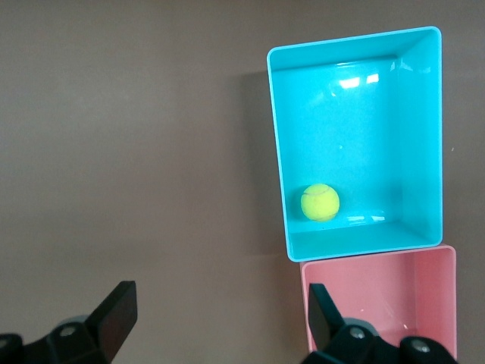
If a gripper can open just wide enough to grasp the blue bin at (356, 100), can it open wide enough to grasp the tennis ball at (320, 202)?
Yes.
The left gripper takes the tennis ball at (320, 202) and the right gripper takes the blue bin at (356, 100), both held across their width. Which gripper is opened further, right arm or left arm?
Right arm.
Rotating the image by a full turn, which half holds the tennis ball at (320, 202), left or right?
Right.
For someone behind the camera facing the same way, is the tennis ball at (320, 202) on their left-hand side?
No.
